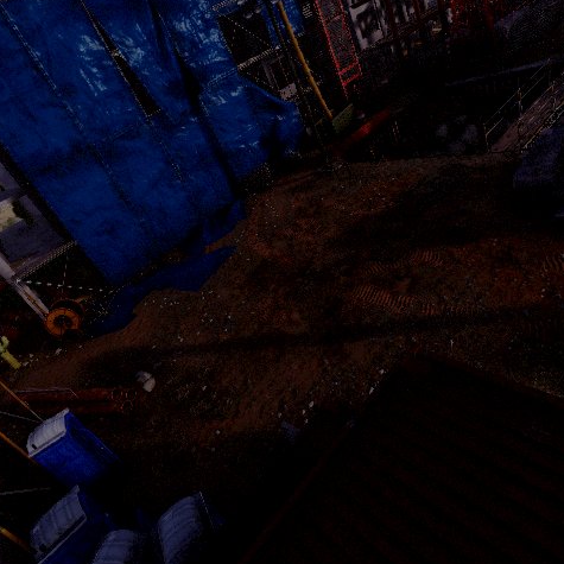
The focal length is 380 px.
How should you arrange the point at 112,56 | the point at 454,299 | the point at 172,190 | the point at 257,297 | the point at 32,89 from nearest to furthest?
the point at 454,299
the point at 257,297
the point at 32,89
the point at 112,56
the point at 172,190

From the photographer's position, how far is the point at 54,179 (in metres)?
20.5

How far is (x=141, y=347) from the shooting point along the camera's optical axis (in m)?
17.5

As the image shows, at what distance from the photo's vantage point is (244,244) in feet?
71.7

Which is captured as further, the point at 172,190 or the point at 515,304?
the point at 172,190

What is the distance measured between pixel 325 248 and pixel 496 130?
18.8m

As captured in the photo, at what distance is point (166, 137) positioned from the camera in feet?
79.3

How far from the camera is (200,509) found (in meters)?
7.56

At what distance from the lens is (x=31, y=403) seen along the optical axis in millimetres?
15935

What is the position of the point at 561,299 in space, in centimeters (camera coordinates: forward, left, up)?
(1085, -746, -44)

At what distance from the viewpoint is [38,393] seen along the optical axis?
14325 mm

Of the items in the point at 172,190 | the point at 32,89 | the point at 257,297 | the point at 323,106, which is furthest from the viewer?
the point at 323,106

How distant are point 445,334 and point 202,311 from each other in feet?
34.7

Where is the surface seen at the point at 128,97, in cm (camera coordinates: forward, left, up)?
(2217, 950, 1138)

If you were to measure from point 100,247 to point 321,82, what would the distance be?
77.9ft

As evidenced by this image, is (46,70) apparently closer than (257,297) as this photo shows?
No

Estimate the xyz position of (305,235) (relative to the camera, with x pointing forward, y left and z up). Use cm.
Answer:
(1961, -116, 242)

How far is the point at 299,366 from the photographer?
1264 cm

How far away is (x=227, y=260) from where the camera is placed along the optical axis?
826 inches

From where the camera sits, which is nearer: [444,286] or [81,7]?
[444,286]

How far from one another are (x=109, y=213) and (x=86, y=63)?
8623 mm

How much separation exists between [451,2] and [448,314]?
99.5 feet

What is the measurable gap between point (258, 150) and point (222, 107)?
421 cm
